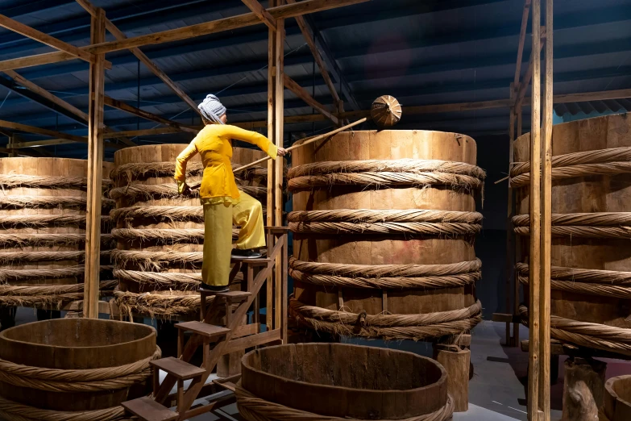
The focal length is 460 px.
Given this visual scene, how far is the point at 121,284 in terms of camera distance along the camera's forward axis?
496 cm

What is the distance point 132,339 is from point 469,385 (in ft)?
10.3

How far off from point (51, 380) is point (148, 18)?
16.4 ft

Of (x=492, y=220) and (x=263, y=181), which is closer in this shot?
(x=263, y=181)

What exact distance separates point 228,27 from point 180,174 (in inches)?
60.2

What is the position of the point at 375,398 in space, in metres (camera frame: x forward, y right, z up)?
(2.24, 0.30, -0.92)

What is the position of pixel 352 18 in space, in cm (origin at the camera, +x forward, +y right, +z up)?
(593, 48, 249)

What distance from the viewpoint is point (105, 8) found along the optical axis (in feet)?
20.5

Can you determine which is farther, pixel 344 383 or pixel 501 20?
pixel 501 20

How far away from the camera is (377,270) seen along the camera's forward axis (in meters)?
3.79

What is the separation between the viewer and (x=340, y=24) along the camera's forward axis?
6.02 metres

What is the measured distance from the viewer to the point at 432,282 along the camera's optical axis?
3.81 meters

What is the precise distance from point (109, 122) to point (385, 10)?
22.9 ft

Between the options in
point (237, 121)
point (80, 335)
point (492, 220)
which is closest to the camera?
point (80, 335)

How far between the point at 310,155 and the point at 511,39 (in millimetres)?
3636

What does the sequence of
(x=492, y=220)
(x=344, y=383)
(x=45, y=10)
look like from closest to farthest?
(x=344, y=383), (x=45, y=10), (x=492, y=220)

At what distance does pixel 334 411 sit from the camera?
2291 millimetres

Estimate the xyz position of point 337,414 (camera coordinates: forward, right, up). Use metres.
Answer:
(2.29, 0.11, -1.02)

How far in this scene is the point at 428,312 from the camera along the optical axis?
3.88 metres

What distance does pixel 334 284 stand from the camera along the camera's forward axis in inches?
154

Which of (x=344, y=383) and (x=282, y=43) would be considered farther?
(x=282, y=43)

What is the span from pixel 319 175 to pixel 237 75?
4.08m

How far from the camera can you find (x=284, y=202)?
4.82m
